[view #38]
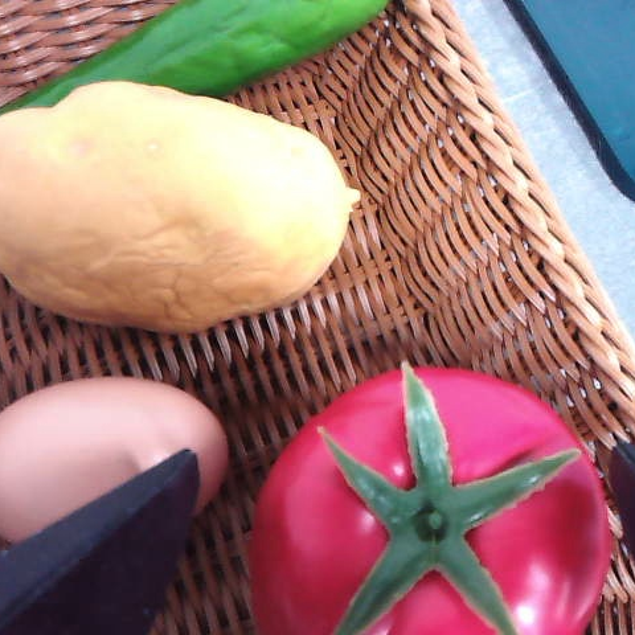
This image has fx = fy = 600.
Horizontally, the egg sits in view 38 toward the left.
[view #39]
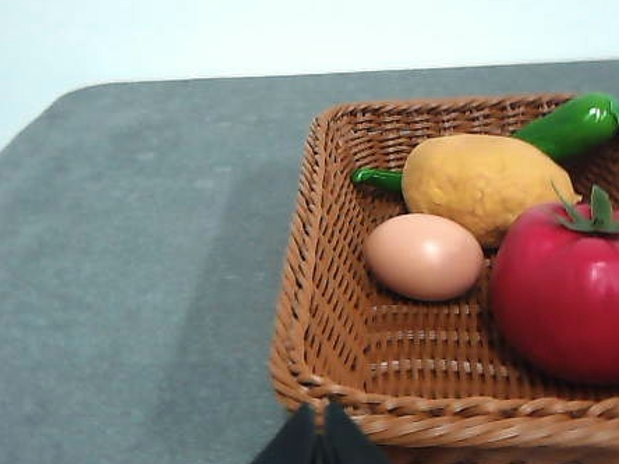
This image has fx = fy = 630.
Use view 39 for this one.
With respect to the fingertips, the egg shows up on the right side of the frame.
